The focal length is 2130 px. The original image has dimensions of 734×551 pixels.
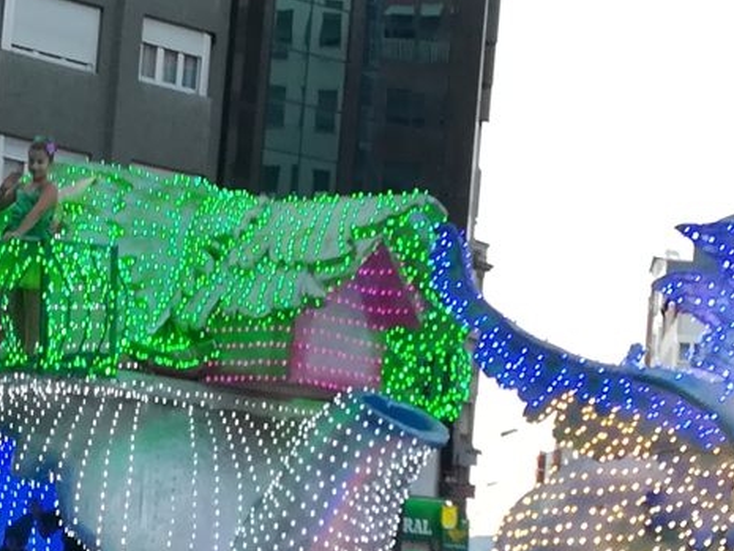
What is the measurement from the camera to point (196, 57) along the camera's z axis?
124ft

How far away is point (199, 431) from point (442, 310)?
2.52 m

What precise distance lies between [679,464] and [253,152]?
38.7 meters

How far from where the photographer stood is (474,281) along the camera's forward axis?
12.4 meters

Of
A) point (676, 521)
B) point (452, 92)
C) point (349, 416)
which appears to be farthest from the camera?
point (452, 92)

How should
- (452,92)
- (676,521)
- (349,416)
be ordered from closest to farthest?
1. (676,521)
2. (349,416)
3. (452,92)

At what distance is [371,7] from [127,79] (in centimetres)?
1475

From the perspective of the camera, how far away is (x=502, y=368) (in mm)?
10975

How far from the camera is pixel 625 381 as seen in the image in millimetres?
10706

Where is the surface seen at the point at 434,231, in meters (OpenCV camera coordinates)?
(0.41, -0.27, 13.13)

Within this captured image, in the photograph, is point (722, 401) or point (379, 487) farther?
point (379, 487)

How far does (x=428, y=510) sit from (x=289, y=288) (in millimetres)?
25455

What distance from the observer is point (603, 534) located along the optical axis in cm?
1034

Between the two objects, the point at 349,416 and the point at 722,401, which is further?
the point at 349,416

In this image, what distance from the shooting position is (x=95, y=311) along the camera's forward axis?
14654mm

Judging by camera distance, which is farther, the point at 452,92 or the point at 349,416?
the point at 452,92

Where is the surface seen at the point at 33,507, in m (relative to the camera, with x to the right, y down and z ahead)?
(-2.49, 1.74, 15.78)

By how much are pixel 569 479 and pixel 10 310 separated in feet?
19.6

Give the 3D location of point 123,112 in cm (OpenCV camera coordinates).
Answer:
(-417, -280, 3651)

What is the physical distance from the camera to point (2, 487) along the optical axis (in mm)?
16167

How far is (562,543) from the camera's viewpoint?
1039 cm

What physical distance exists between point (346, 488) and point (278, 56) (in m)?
36.6

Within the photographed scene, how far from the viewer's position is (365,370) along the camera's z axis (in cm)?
1480
